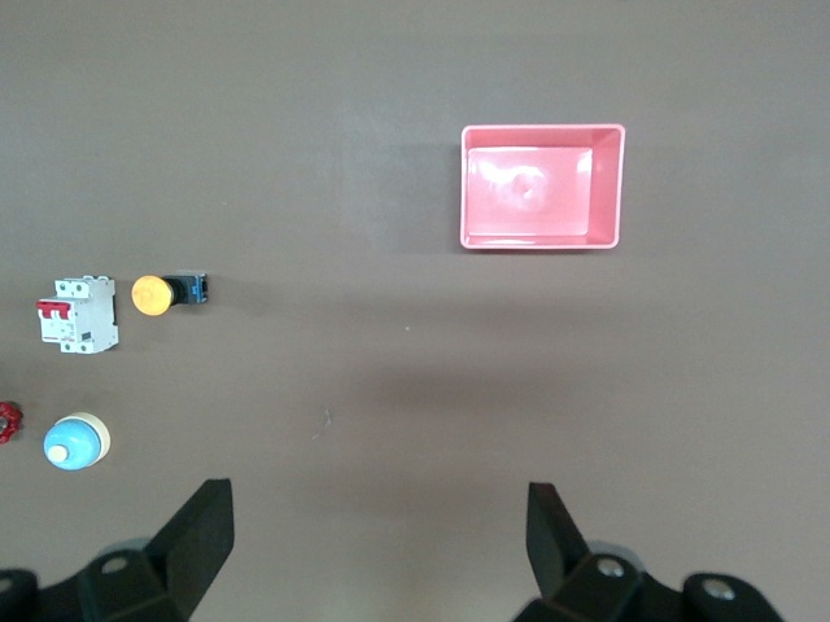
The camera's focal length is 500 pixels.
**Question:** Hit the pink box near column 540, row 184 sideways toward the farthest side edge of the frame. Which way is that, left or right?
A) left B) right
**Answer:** A

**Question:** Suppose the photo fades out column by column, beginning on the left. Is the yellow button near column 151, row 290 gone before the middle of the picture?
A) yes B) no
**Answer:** A

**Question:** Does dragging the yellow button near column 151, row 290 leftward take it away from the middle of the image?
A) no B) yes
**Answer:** B

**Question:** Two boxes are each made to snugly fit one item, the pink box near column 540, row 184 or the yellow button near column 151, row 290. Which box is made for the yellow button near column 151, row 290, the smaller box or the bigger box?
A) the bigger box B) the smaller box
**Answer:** B

